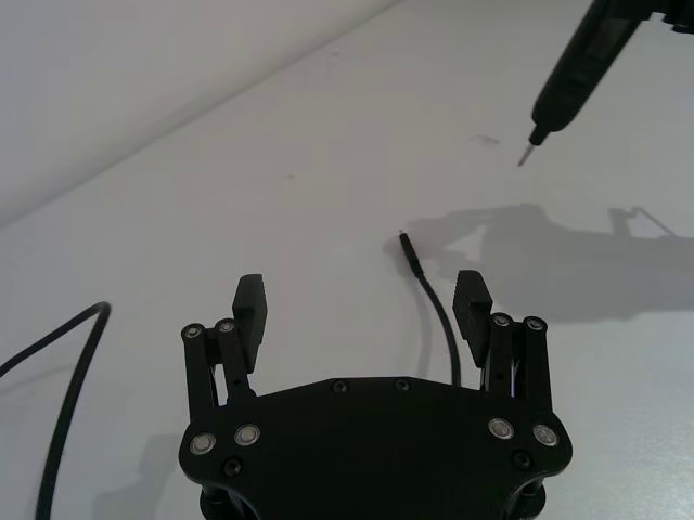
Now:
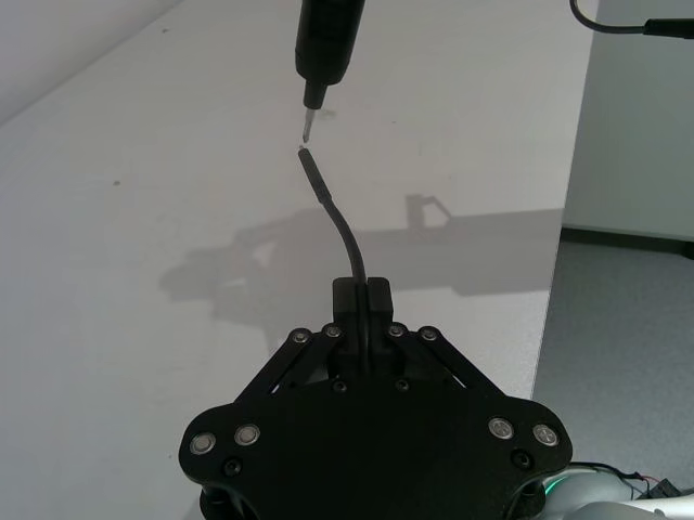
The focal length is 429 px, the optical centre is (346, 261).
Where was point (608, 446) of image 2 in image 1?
out of view
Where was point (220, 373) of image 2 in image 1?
[393, 360]
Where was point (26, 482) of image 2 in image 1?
hidden
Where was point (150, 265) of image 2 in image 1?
[334, 256]
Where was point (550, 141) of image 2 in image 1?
out of view
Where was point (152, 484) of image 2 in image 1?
hidden
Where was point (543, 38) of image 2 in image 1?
out of view
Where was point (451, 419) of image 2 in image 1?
on the gripper
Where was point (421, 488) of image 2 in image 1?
on the gripper
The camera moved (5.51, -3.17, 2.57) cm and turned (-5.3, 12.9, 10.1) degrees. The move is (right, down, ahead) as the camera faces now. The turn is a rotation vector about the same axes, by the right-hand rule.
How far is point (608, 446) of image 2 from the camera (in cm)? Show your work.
Same point in image 1: out of view, so can't triangulate
Depth ≈ 93.0 cm
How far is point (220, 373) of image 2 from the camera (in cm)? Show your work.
Same point in image 1: (393, 360)
Lens distortion: small
With the camera's turn undone = (393, 360) rotated by (5.3, -12.9, -10.1) degrees = (309, 318)
Disparity in x = 309 − 220 = 89 px
Pixels from centre = 309 − 346 = -37 px
Depth = (focal length × move right − pixels from centre × move ahead) / disparity = (429 × 5.51 − (-37) × 2.57) / 89 = (2363.79 − (-95.09)) / 89 = 2458.88 / 89 = 27.6 cm
